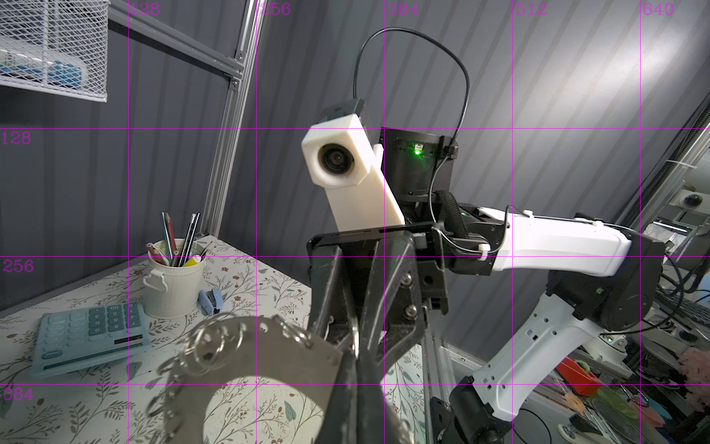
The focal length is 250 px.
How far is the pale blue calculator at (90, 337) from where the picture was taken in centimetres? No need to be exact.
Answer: about 38 cm
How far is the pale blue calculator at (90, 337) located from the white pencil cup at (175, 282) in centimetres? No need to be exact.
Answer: about 12 cm
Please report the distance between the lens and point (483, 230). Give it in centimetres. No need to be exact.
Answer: about 26 cm
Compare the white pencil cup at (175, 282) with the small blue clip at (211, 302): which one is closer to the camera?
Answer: the white pencil cup
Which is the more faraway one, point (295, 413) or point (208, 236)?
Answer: point (208, 236)
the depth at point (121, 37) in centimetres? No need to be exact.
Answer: about 41 cm
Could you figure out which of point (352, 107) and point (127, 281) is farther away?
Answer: point (127, 281)
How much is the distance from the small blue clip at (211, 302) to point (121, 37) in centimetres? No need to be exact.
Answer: about 47 cm
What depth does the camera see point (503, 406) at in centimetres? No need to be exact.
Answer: about 38 cm
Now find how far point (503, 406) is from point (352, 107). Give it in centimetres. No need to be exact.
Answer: about 47 cm
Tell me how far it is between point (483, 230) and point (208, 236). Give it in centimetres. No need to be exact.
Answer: about 77 cm
